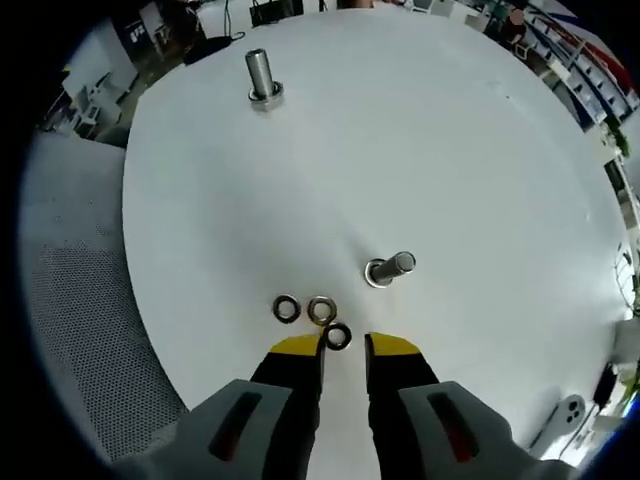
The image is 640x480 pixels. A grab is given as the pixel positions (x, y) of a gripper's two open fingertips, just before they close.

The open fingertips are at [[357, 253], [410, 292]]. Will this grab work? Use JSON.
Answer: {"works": true}

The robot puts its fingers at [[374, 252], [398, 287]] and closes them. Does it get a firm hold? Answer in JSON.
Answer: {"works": true}

